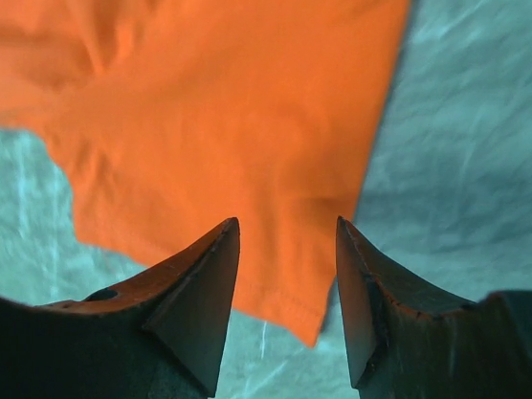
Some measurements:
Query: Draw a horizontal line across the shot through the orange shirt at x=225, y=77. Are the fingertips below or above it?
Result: The fingertips appear below the orange shirt at x=225, y=77 in the shot.
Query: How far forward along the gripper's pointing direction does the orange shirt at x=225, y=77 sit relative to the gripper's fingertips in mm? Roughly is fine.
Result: Around 67 millimeters forward.
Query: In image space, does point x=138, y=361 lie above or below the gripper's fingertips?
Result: In the shot, point x=138, y=361 is below the gripper's fingertips.
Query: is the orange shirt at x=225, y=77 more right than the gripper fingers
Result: No
